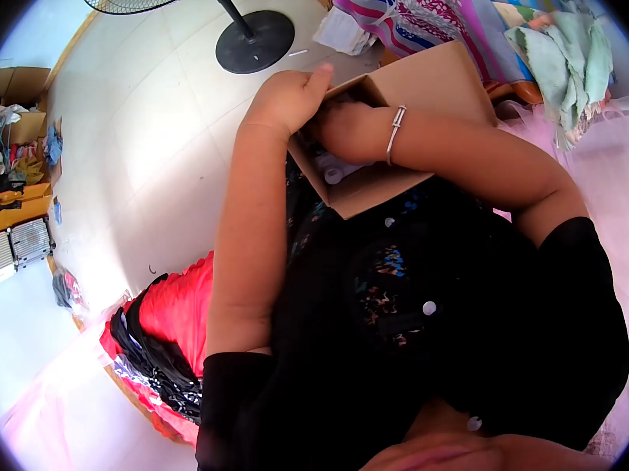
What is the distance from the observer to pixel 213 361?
0.641ft

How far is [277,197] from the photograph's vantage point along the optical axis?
0.762 feet

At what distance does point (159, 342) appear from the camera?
0.70 metres

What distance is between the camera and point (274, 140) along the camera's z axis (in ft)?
0.73

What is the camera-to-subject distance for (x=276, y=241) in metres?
0.23

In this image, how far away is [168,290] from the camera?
2.325 ft

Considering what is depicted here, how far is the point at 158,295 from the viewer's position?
2.362 feet

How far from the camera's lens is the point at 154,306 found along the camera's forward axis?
695 millimetres

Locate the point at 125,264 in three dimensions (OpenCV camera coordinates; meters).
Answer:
(-1.260, 0.179, 1.242)

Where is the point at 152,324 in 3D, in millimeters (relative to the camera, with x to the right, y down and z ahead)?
(-610, 328, 715)

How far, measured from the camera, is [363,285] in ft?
0.56

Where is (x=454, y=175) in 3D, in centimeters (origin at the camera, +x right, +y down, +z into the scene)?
(14.3, -6.3, 21.3)
